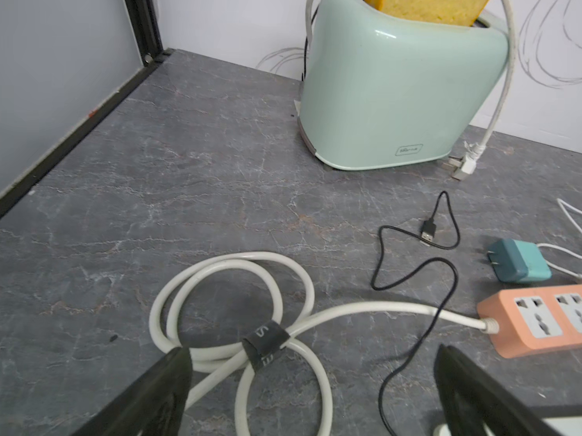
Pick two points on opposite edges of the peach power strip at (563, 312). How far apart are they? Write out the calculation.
Actual span ≈ 5.8 cm
Endpoints: (559, 286), (569, 348)
Span in the image = √((569 − 559)² + (348 − 286)²) = 63 px
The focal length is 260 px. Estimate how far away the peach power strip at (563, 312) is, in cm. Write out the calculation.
Distance from the camera = focal length × actual span ÷ span in the image = 260 × 5.8 ÷ 63 = 23.9 cm
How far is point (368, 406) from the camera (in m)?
0.197
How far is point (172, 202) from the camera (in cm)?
26.8
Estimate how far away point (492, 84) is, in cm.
29.7
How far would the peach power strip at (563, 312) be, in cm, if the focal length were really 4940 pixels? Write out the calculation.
Distance from the camera = focal length × actual span ÷ span in the image = 4940 × 5.8 ÷ 63 = 454.8 cm
